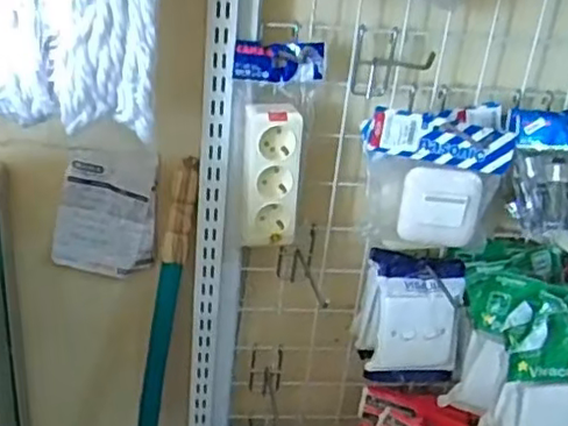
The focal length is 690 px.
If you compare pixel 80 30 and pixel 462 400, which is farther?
pixel 462 400

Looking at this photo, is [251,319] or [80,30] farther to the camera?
[251,319]

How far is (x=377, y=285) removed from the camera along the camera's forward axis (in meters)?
0.801

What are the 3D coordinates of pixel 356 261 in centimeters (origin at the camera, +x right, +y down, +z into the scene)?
(9.2, 6.1, 87.8)

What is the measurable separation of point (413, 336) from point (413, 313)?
28mm

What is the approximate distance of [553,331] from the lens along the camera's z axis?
0.707 meters

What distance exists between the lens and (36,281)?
869 mm

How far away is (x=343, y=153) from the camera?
2.695 ft

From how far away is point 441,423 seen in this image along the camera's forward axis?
2.906 ft

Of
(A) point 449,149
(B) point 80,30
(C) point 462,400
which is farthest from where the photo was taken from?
(C) point 462,400

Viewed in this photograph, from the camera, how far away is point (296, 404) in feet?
3.253

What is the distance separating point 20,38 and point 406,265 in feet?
1.575

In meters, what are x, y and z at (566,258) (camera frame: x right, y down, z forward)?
(0.339, 0.055, 0.847)

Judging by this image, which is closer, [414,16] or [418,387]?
[414,16]

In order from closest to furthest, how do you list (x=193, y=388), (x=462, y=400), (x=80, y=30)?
1. (x=80, y=30)
2. (x=462, y=400)
3. (x=193, y=388)

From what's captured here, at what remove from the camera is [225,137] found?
0.747 m

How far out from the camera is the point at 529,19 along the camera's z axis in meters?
0.772

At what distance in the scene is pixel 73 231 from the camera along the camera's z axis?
2.756ft

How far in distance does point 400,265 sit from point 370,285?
0.048 meters

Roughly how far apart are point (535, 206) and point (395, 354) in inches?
9.06

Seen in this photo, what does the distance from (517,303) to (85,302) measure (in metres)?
0.522

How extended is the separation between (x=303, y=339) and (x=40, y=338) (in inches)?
13.70

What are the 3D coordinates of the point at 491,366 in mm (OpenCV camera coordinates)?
(221, 163, 746)
